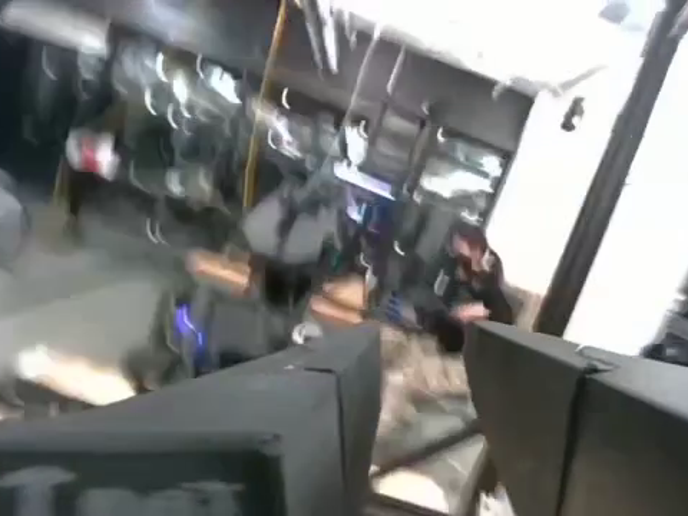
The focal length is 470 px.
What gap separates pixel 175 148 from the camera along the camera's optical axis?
4.23 m

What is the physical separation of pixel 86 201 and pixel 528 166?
3845mm

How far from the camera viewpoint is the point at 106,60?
13.454 feet

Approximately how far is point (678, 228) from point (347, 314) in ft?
8.68

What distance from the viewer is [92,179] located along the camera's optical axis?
4313 mm

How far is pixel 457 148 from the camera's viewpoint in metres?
3.80

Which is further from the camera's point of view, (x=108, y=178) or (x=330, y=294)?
(x=108, y=178)

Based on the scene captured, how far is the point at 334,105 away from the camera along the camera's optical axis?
13.007 feet

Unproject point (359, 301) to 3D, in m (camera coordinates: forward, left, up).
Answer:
(2.120, -0.072, -0.199)

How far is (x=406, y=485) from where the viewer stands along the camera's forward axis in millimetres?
782

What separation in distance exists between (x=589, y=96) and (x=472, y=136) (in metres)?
0.93

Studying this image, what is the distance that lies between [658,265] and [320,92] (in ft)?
9.73

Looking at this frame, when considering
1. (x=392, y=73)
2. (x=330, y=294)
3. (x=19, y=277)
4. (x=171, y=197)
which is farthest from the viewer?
(x=171, y=197)

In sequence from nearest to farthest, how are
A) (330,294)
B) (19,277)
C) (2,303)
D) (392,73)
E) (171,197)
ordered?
1. (330,294)
2. (2,303)
3. (19,277)
4. (392,73)
5. (171,197)

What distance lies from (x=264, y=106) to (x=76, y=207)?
1.94 meters

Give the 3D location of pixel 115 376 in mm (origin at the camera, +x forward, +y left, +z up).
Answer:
(877, 414, -216)

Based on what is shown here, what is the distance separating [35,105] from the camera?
414.8 cm

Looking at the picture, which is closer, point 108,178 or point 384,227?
point 384,227

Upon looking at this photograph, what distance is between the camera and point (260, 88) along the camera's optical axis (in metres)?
4.04

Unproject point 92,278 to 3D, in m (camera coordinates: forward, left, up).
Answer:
(3.543, 1.830, -0.154)

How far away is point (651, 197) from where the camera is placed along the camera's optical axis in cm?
314.2

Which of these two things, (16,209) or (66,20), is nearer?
(16,209)

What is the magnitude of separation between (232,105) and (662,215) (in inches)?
138.67
